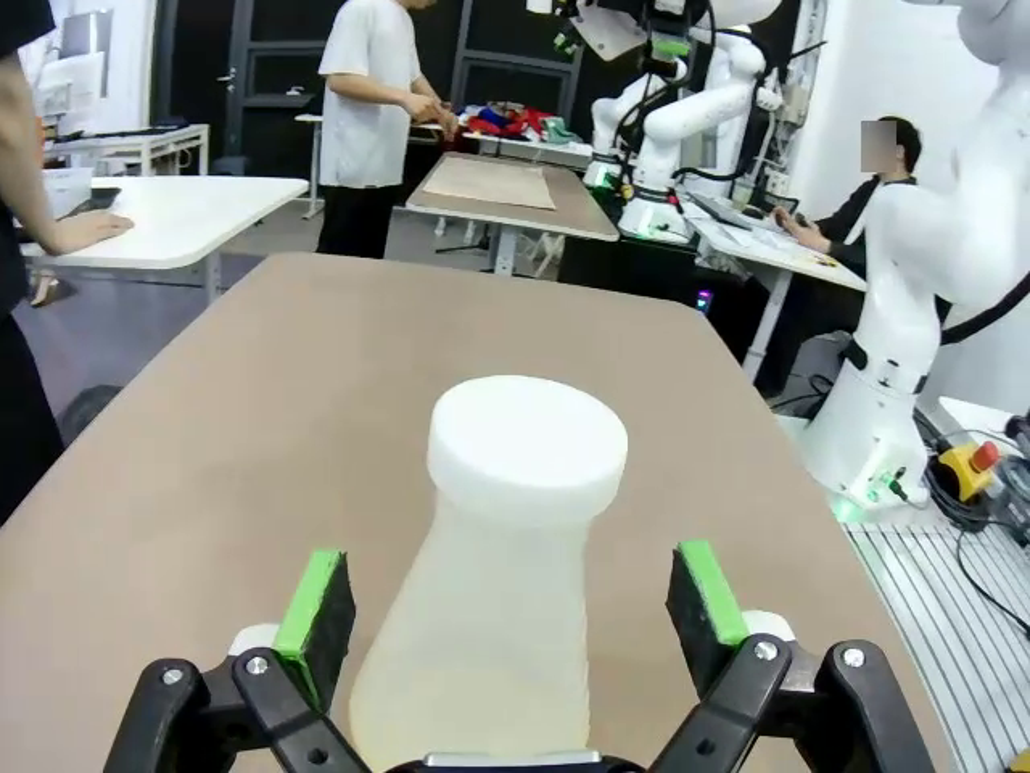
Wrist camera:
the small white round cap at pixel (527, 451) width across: 47 mm
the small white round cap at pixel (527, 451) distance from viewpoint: 135 mm
